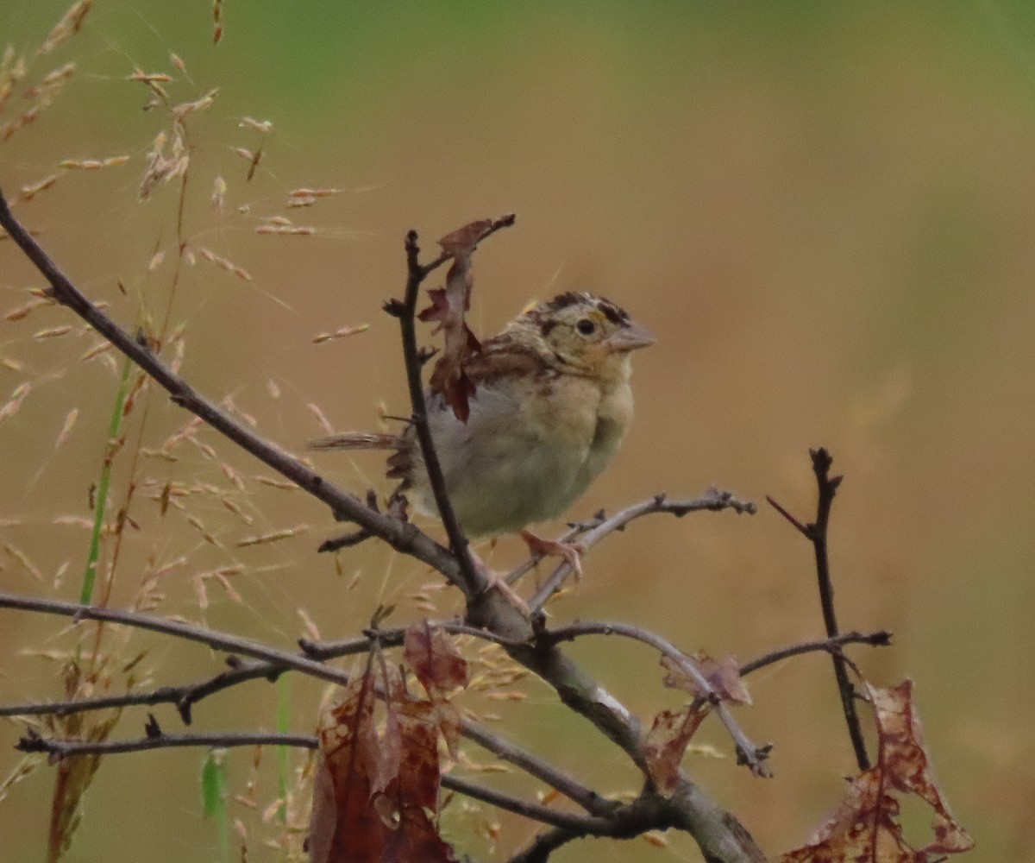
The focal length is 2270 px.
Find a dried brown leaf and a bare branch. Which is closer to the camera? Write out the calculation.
Dried brown leaf: pixel (378, 781), depth: about 60.8 cm
Bare branch: pixel (314, 744), depth: about 67.0 cm
Comparison: 60.8 < 67.0
Closer to the camera: dried brown leaf
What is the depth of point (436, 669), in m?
0.615
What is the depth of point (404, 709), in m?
0.616
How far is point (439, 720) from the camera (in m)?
0.615
